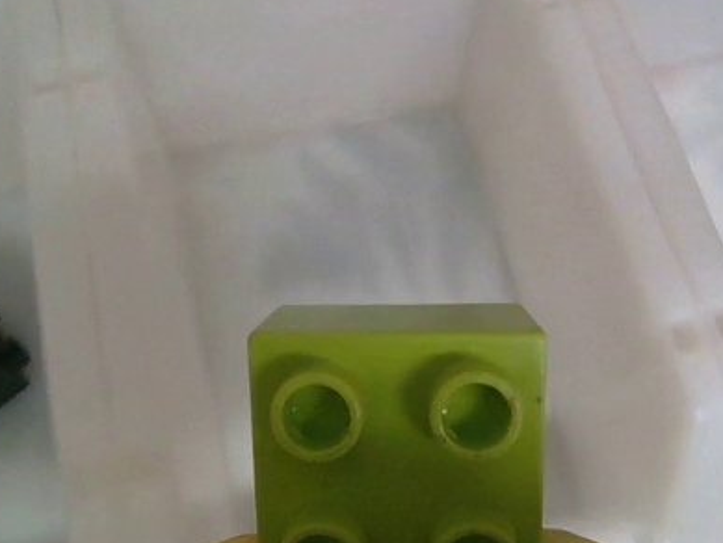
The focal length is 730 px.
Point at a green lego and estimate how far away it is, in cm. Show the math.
Pixel: (398, 417)
Opposite edges: (259, 530), (539, 530)
Size in the image = 539 - 259 = 280 px
True size ≈ 3.1 cm
Depth = focal length · true size / size in the image = 730 · 3.1 / 280 = 8.1 cm
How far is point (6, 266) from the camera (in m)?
0.224
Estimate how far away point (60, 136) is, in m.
0.156
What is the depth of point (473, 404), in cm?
7.7
